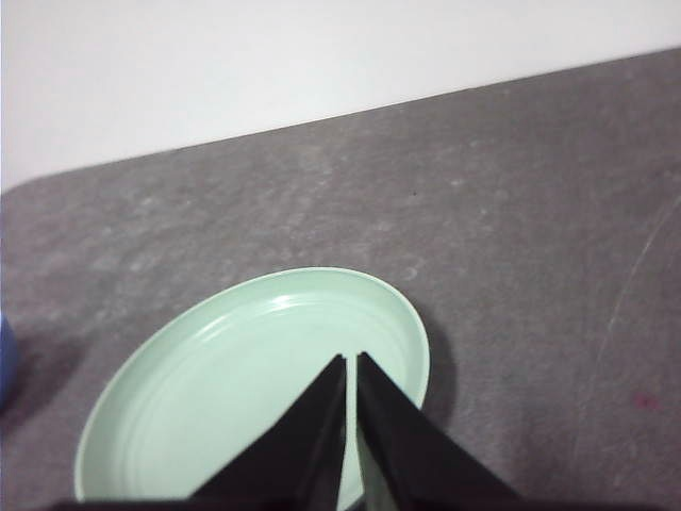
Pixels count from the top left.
Would the gripper have to move left or right to meet the plate at x=223, y=394?
[a] right
[b] left
-> [b]
which way in the cam pic up or down so the jaws face the plate at x=223, y=394
[a] down
[b] up
-> [a]
Measure how far the bowl at x=5, y=357 is from the gripper's fingertips.
[a] 15.8 centimetres
[b] 33.6 centimetres
-> [b]
How far away along the pointing direction is the plate at x=223, y=394 from the gripper fingertips?
[a] 8.6 centimetres
[b] 14.8 centimetres
-> [b]
